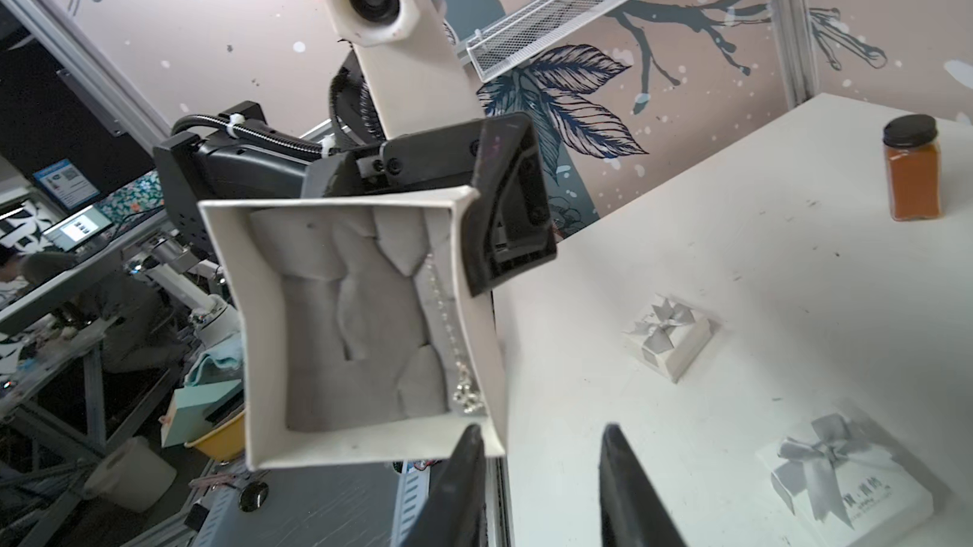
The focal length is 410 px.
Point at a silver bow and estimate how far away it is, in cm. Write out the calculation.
Location: (673, 315)
Edges: (643, 347), (683, 304)
Size in pixels = sqrt((683 - 643)**2 + (347 - 304)**2) = 59 px
Actual size ~ 6.6 cm
Depth = focal length * actual size / size in pixels = 410 * 6.6 / 59 = 45.9 cm
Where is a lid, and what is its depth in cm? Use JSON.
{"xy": [909, 132], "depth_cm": 41.6}
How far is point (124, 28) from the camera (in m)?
0.592
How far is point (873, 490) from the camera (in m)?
0.277
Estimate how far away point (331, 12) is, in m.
0.159
